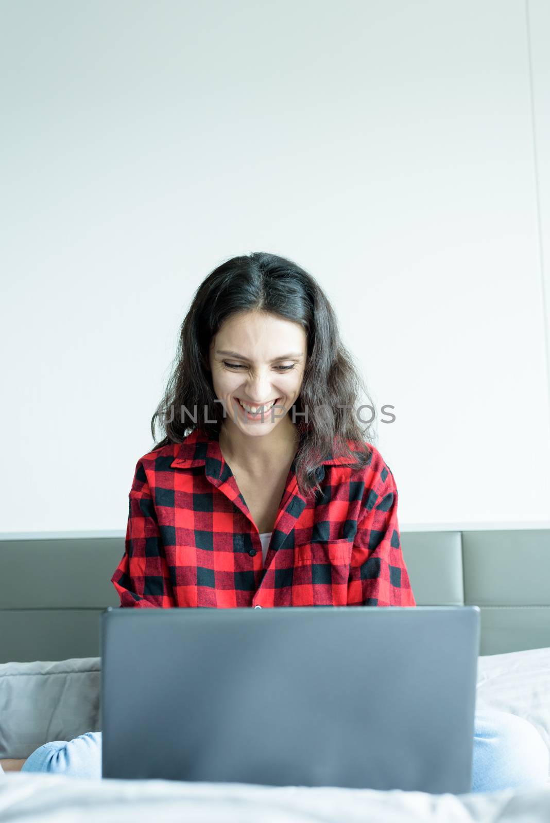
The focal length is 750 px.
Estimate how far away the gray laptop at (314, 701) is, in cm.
70.6
